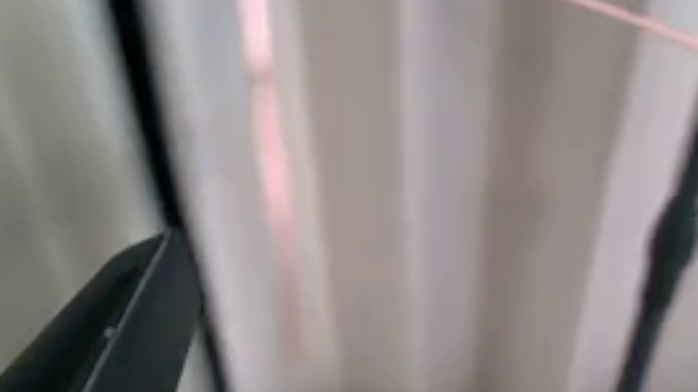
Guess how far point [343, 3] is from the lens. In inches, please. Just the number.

26.3

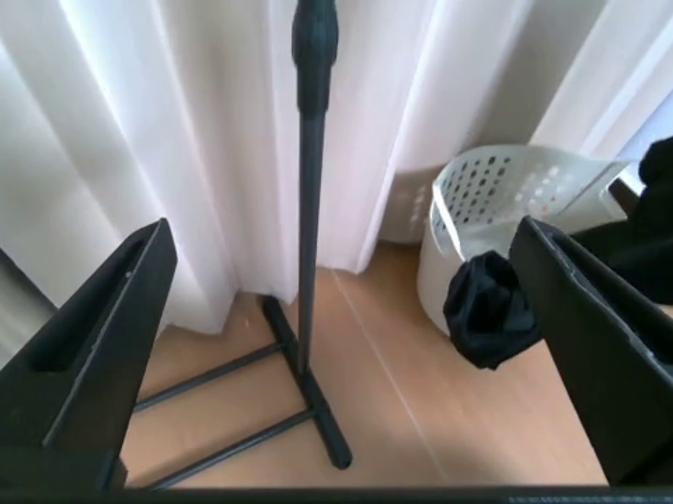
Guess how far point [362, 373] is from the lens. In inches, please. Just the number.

41.3

